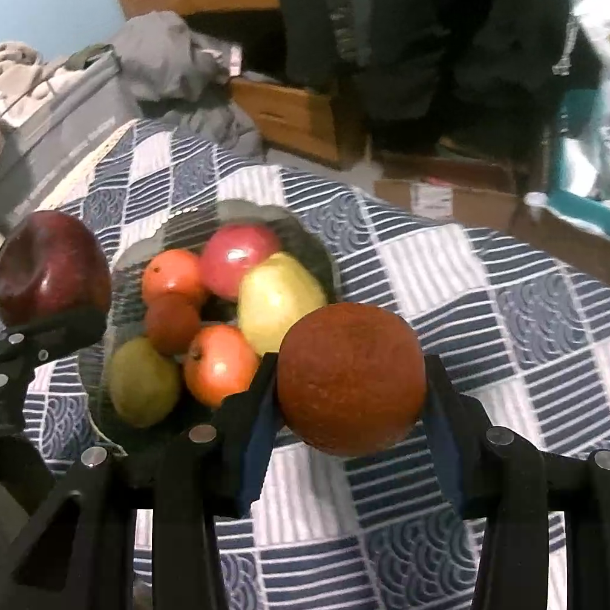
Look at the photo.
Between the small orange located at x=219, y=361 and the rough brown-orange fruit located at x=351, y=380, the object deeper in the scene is the small orange.
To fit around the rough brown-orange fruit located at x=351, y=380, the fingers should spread 1.7 in.
